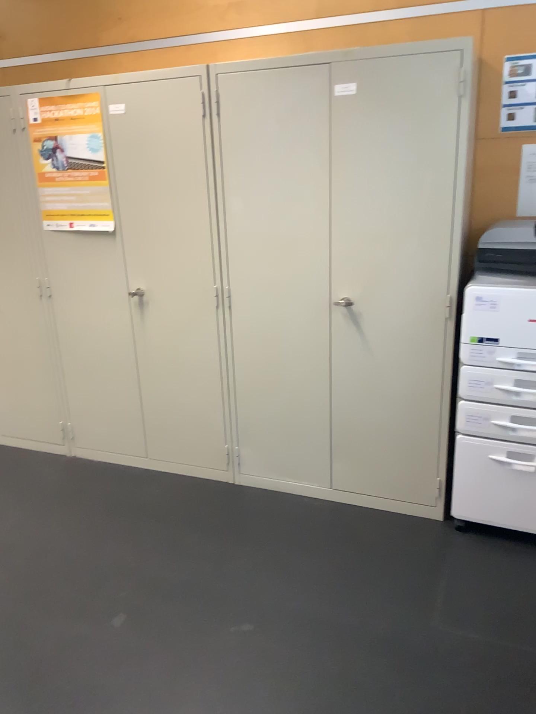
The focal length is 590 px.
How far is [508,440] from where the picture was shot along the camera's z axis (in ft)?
7.46

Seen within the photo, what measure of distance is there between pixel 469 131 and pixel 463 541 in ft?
5.28

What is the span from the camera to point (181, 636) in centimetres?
199

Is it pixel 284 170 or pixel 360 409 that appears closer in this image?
pixel 284 170

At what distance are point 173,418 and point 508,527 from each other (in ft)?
5.24

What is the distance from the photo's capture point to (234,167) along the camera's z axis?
2.46 metres

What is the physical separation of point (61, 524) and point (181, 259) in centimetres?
130

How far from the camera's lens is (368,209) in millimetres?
2314

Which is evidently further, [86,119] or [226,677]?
[86,119]

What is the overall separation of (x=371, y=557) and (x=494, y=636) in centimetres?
53

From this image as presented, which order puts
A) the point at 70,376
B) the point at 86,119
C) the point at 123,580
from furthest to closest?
the point at 70,376
the point at 86,119
the point at 123,580

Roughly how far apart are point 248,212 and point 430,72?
865mm

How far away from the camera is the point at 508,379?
7.25ft

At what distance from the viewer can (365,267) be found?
7.84ft

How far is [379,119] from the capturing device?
2.20 m

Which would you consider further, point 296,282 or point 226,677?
point 296,282

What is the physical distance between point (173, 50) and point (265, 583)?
2.50 meters

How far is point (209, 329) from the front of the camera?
274cm

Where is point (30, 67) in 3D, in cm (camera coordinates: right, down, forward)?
(-128, -153, 322)

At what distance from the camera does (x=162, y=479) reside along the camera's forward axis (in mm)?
3012

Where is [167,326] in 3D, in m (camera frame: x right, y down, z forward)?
(-0.47, -0.11, 2.82)

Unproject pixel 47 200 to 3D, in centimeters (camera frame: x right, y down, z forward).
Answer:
(-105, -71, 284)

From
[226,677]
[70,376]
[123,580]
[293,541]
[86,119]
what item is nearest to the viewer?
[226,677]
